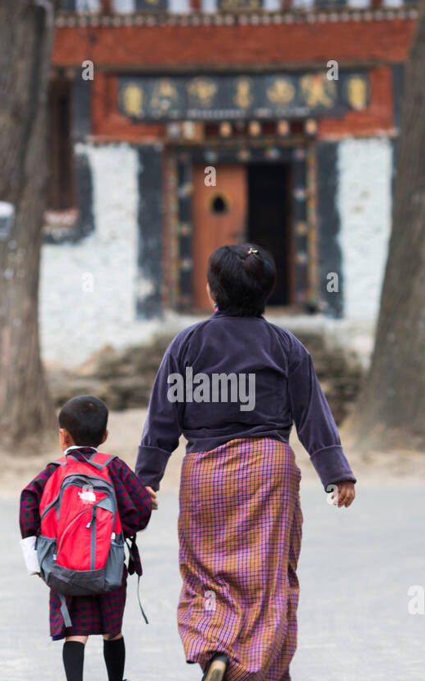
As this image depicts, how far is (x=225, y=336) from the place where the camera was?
19.3 ft

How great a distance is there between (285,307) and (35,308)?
315 inches

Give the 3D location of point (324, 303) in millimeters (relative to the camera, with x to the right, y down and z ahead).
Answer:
(1611, -528, 22955)

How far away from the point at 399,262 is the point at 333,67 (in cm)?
763

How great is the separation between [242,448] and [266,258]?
2.38ft

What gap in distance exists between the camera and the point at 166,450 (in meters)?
5.90

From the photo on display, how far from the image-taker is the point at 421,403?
611 inches

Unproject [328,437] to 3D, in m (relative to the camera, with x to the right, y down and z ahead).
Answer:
(0.43, 0.36, 5.93)

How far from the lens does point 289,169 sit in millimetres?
23974

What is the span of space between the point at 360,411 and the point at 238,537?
10280 millimetres

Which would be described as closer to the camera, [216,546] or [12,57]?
[216,546]

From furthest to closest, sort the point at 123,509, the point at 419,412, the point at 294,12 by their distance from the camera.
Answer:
the point at 294,12
the point at 419,412
the point at 123,509

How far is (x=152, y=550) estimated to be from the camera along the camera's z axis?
10455mm

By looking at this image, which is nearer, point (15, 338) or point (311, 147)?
point (15, 338)

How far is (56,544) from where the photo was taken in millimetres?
5660

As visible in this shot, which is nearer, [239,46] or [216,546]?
[216,546]

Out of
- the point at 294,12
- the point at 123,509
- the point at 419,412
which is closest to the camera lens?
the point at 123,509

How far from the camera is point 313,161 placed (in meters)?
23.1

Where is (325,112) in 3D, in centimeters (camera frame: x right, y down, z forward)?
(162, -324, 2287)

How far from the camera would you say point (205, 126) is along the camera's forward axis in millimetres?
23204

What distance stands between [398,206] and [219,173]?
805cm

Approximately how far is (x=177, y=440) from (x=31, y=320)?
1042 centimetres

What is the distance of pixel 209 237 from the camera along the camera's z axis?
23587mm
